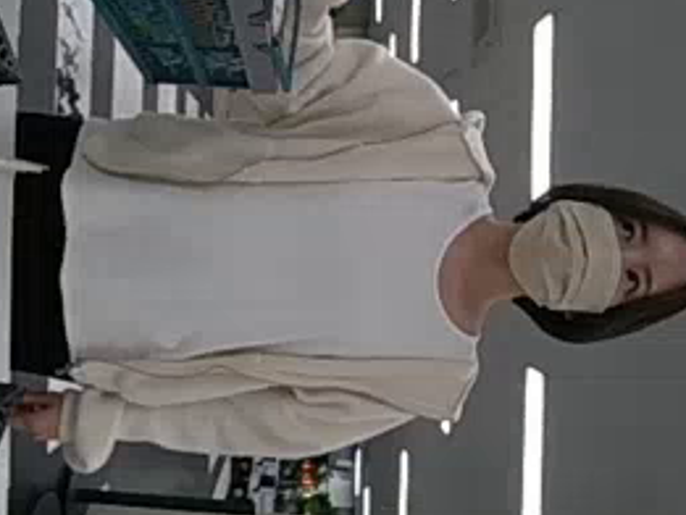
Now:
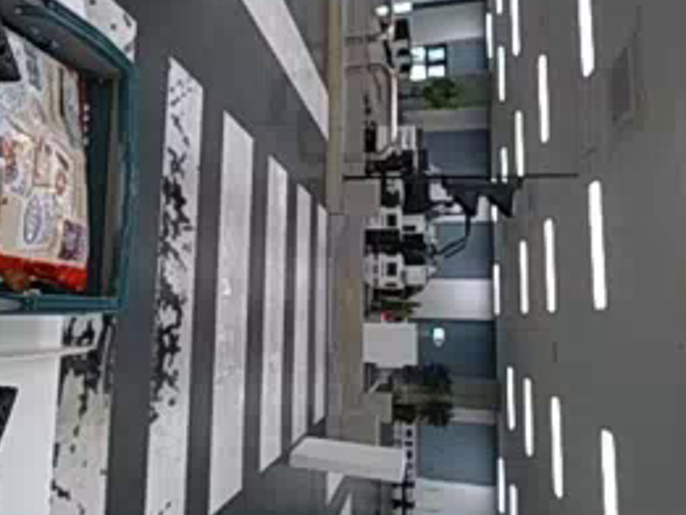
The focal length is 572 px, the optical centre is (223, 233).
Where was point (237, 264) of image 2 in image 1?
hidden
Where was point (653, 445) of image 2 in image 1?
[484, 325]
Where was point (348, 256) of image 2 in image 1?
hidden
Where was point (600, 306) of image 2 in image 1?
hidden
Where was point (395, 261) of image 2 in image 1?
hidden
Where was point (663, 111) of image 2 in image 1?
[514, 34]
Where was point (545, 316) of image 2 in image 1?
hidden
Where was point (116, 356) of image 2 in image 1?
hidden
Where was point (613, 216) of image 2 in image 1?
hidden
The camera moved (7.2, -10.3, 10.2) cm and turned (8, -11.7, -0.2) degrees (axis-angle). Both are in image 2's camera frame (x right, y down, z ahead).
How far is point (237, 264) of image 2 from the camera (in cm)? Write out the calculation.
Match in image 1: hidden, so can't triangulate
Depth ~ 351.9 cm
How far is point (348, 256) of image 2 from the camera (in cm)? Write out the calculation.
Match in image 1: hidden, so can't triangulate
Depth ~ 731.0 cm
